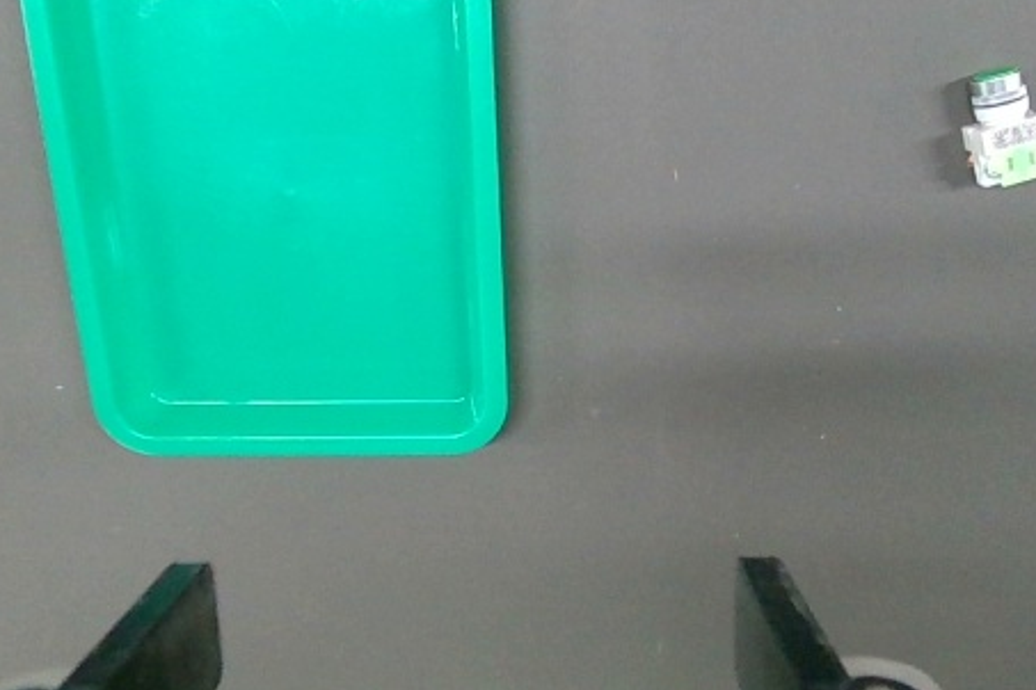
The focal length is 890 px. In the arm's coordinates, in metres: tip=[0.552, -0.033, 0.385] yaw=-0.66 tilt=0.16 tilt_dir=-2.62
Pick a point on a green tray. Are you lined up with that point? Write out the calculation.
Green tray: at (261, 67)
Going straight down, the gripper lands at: (557, 233)
Offset right in the picture: about -0.173 m
Offset up in the picture: about 0.104 m
Picture right, in the arm's axes = (cos(yaw), sin(yaw)) = (cos(-0.66), sin(-0.66)) = (0.790, -0.613)
Picture up, in the arm's axes = (-sin(yaw), cos(yaw)) = (0.613, 0.790)
Move = offset right * picture right + offset up * picture up = -0.173 * (0.790, -0.613) + 0.104 * (0.613, 0.790) = (-0.073, 0.188) m
New position = tip + move = (0.552, -0.033) + (-0.073, 0.188) = (0.479, 0.155) m
Distance to move = sqrt((-0.073)^2 + 0.188^2) = 0.202 m
Lined up (within 0.02 m)? 0.202 >= 0.02, so no
